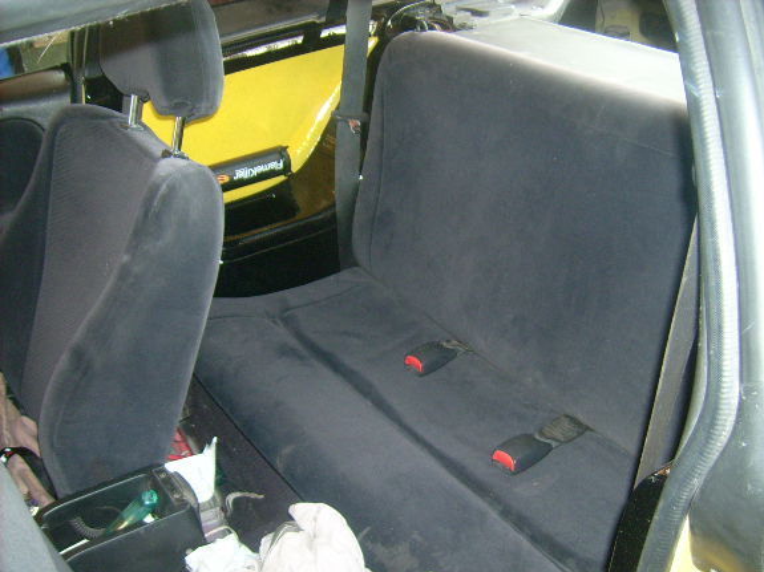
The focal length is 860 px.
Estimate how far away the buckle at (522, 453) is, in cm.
126.0
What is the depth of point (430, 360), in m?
1.47
